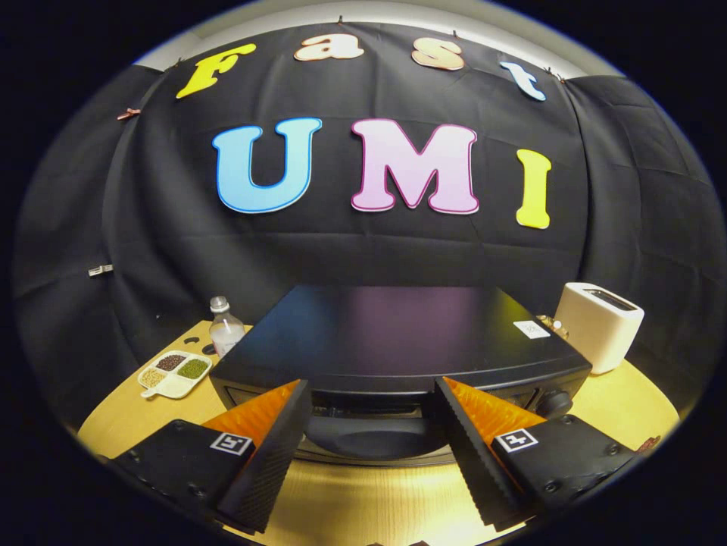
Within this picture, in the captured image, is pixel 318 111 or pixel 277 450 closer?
pixel 277 450

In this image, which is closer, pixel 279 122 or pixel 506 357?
pixel 506 357

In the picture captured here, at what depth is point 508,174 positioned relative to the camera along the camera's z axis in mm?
600

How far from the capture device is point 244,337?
8.15 inches

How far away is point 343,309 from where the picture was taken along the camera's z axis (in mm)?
271

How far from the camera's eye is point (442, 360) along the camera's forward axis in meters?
0.17

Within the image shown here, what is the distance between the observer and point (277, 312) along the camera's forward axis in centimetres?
26.1

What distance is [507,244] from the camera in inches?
25.69

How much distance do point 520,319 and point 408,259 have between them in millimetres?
432

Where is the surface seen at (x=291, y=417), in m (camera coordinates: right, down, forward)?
(-0.034, 0.077, 0.094)

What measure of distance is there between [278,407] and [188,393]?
38.2 centimetres

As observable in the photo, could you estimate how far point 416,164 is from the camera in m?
0.59

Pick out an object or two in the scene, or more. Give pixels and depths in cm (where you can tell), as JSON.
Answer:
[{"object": "door", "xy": [371, 434], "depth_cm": 11.3}, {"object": "cream-coloured slot toaster", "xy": [597, 325]}, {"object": "black toaster oven", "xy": [400, 333], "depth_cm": 21.9}, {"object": "white divided dish", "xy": [175, 374], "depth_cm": 34.2}, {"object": "wooden table", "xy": [363, 500]}, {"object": "small clear bottle", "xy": [225, 327]}]

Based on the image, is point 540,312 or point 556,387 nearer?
point 556,387

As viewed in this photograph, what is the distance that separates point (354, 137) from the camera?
56.2 centimetres

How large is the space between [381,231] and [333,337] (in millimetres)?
463

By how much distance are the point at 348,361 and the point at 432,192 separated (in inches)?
22.63

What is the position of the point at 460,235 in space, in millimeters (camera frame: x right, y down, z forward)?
(264, -120, 639)
